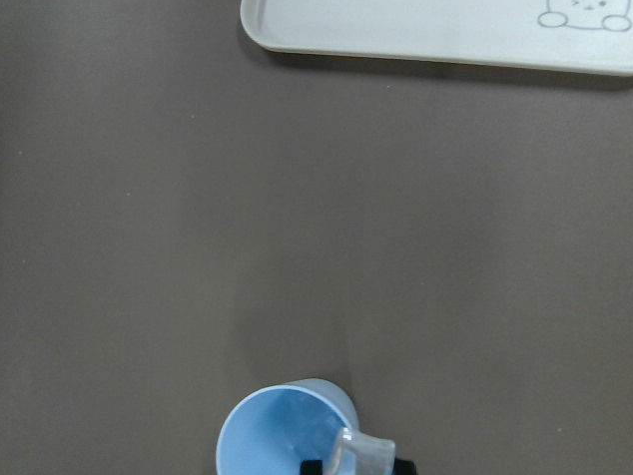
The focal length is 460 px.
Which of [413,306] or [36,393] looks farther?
[36,393]

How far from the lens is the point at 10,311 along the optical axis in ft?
1.217

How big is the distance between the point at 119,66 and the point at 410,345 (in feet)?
1.057

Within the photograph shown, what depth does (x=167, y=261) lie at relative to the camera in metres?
0.352

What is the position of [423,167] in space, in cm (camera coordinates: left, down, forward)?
(-7.6, -5.0, 32.7)

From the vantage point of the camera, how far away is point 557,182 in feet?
1.015

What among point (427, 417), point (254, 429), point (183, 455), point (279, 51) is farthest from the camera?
point (279, 51)

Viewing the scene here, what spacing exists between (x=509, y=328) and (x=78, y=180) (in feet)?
1.134

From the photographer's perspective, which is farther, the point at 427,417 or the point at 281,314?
the point at 281,314

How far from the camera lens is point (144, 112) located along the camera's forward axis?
0.373m

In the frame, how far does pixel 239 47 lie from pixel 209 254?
0.547 feet

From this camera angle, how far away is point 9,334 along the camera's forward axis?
36.8 centimetres

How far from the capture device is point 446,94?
33.1 centimetres

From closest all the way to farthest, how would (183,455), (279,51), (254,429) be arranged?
1. (254,429)
2. (183,455)
3. (279,51)

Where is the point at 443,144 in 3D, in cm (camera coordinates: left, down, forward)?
(-9.0, -6.6, 32.7)

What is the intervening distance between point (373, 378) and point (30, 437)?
0.877 feet

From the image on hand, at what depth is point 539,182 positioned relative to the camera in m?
0.311

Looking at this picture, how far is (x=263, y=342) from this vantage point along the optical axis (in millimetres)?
331

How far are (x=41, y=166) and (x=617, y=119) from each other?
438 mm

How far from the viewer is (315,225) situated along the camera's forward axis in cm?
33.5

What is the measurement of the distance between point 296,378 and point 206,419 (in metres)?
0.072

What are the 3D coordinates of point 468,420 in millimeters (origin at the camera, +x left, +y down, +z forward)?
(-99, 119, 300)

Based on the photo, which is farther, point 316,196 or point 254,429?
point 316,196
